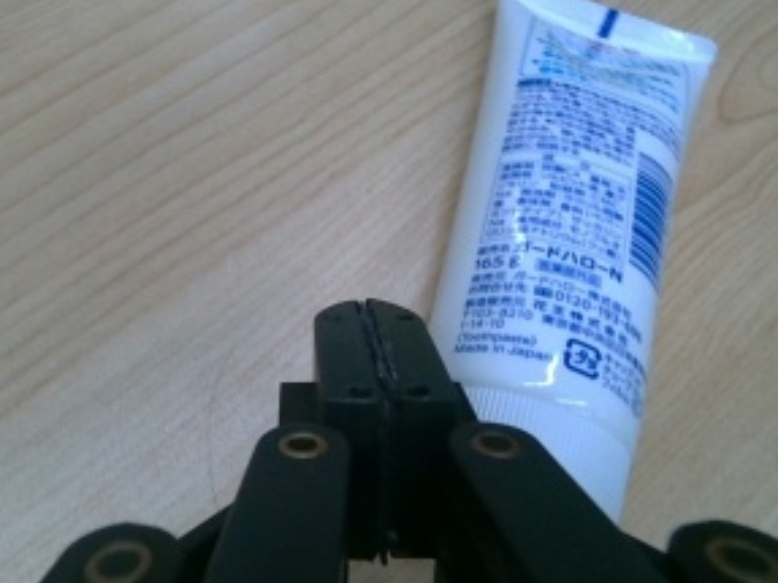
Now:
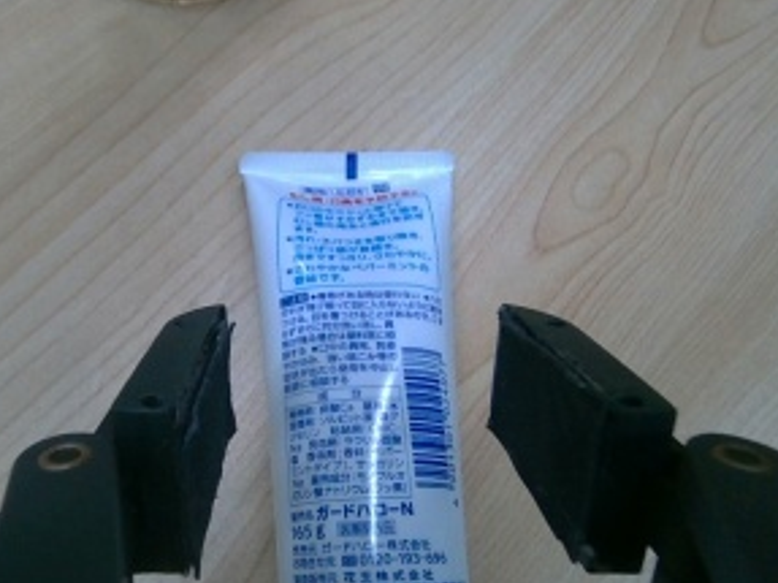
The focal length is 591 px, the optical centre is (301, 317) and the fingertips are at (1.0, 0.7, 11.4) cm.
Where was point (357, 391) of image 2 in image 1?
[586, 164]
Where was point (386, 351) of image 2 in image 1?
[623, 148]
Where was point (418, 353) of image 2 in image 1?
[653, 164]
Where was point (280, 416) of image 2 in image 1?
[490, 167]
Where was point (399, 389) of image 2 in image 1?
[630, 180]
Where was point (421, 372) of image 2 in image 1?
[652, 178]
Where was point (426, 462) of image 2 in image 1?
[642, 250]
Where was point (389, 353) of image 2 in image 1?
[625, 151]
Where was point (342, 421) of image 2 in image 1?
[565, 182]
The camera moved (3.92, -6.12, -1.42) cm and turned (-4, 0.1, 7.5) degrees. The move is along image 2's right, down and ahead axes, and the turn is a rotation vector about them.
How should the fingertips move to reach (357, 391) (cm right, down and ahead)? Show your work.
Match in image 1: (586, 164)
Lens distortion: small
Without the rotation = (586, 164) rotated by (4, -0.1, -7.5) degrees = (566, 82)
Parallax in y = 82 − 391 = -309 px
Pixels from centre = 82 − 317 = -235 px
Depth = (focal length × move down − pixels from centre × move ahead) ÷ parallax = (591 × (-6.12) − (-235) × (-1.42)) ÷ (-309) = (-3616.92 − 333.7) ÷ (-309) = -3950.62 ÷ (-309) = 12.8 cm
Right of the camera = (x − centre x) × depth ÷ focal length = (357 − 301) × 12.8 ÷ 591 = 1.2 cm
Down from the camera = (y − centre y) × depth ÷ focal length = (391 − 317) × 12.8 ÷ 591 = 1.6 cm
Offset = (right, down, depth) − fingertips = (1.2, 1.6, 12.8) − (1.0, 0.7, 11.4) = (0.2, 0.9, 1.4) cm
Would closing now pinch that exact spot? maybe
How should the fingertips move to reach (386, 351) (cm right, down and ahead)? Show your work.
Match in image 1: (623, 148)
Lens distortion: small
Without the rotation = (623, 148) rotated by (4, -0.1, -7.5) degrees = (602, 61)
Parallax in y = 61 − 351 = -290 px
Pixels from centre = 61 − 317 = -256 px
Depth = (focal length × move down − pixels from centre × move ahead) ÷ parallax = (591 × (-6.12) − (-256) × (-1.42)) ÷ (-290) = (-3616.92 − 363.52) ÷ (-290) = -3980.44 ÷ (-290) = 13.7 cm
Right of the camera = (x − centre x) × depth ÷ focal length = (386 − 301) × 13.7 ÷ 591 = 2.0 cm
Down from the camera = (y − centre y) × depth ÷ focal length = (351 − 317) × 13.7 ÷ 591 = 0.8 cm
Offset = (right, down, depth) − fingertips = (2.0, 0.8, 13.7) − (1.0, 0.7, 11.4) = (1.0, 0.1, 2.3) cm
Would closing now pinch that exact spot? no
